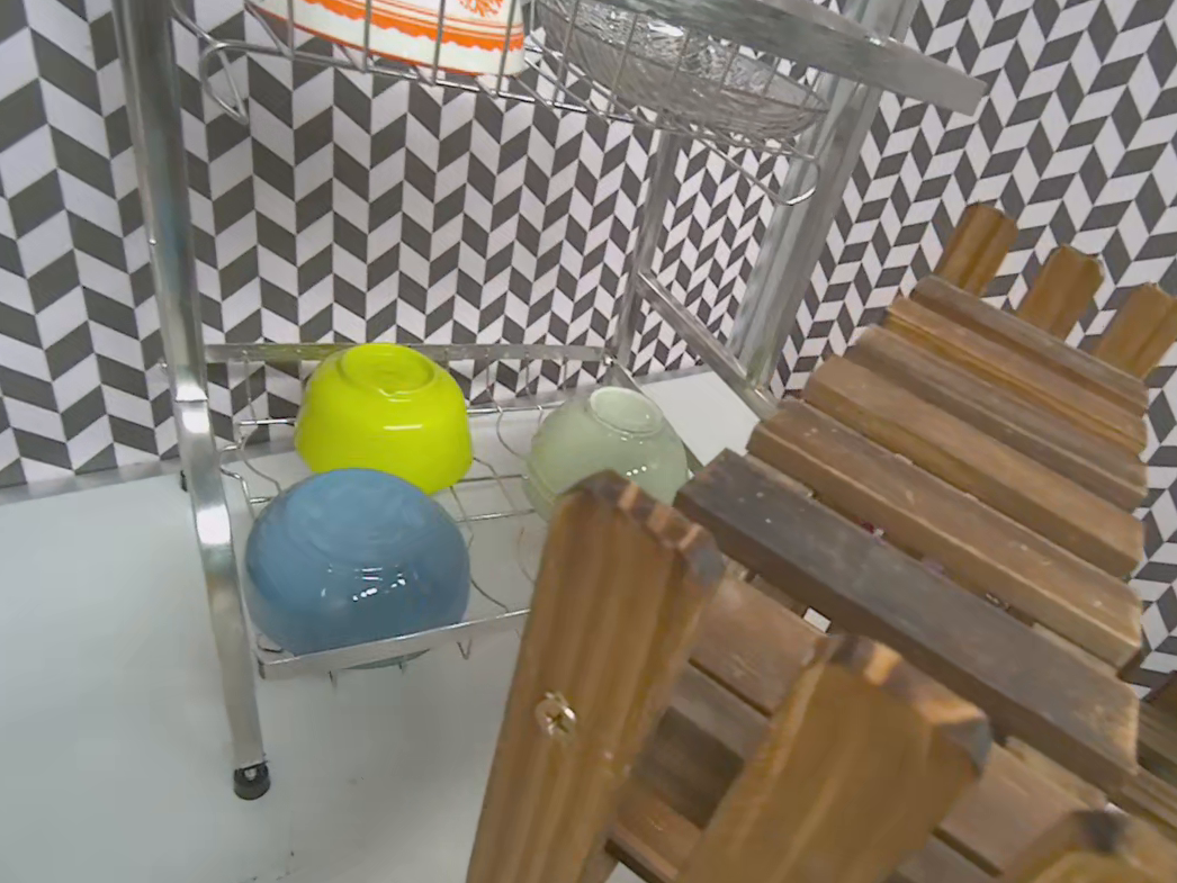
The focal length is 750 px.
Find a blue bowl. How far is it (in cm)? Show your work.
Pixel: (355, 547)
Opposite edges: (336, 471), (370, 640)
Size in the image = √((370 - 336)² + (640 - 471)²) = 172 px
True size ≈ 8.5 cm
Depth = focal length · true size / size in the image = 750 · 8.5 / 172 = 37.1 cm
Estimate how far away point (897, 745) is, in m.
0.10
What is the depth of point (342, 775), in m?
0.39
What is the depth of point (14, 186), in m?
0.39
